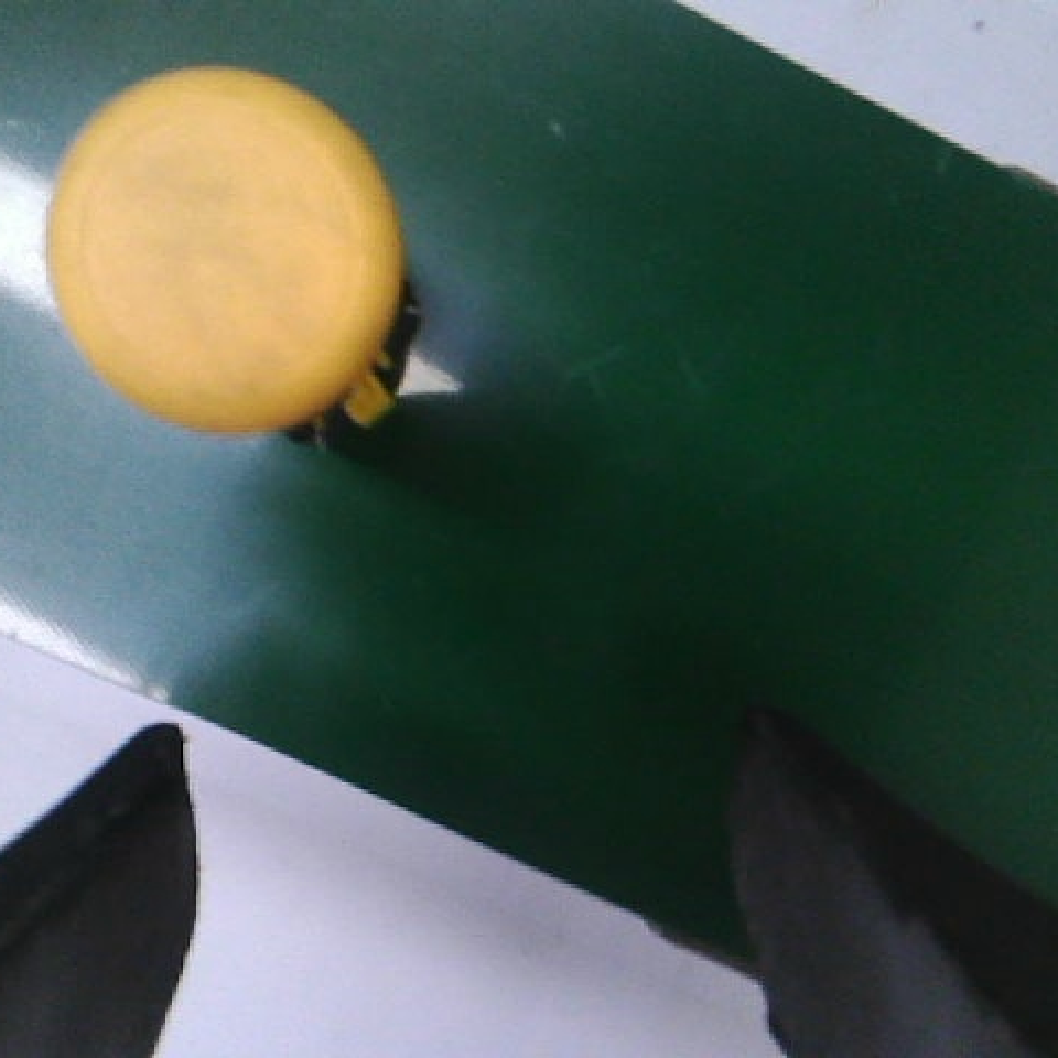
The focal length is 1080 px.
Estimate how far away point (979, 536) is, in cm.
19.9
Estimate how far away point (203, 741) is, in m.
0.266
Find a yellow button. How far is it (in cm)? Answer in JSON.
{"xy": [228, 254], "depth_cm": 9.8}
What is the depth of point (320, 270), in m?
0.098
